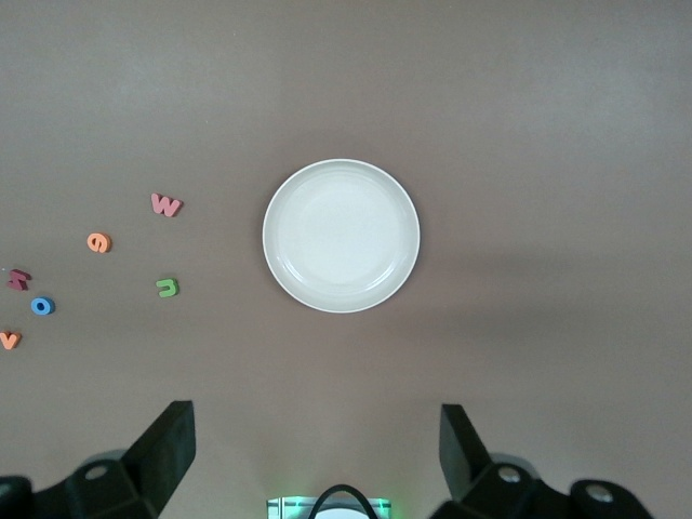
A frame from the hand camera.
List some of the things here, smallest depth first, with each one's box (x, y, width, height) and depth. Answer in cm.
pink letter w: [151, 194, 32, 23], 53.3 cm
white plate: [263, 159, 157, 153], 54.6 cm
blue letter o: [31, 297, 24, 19], 57.0 cm

